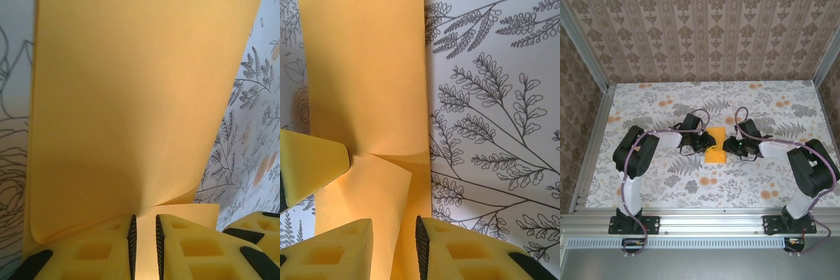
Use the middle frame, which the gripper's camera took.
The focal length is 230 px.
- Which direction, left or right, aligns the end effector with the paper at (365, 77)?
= left
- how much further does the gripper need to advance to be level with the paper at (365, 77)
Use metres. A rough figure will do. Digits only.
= 0.06
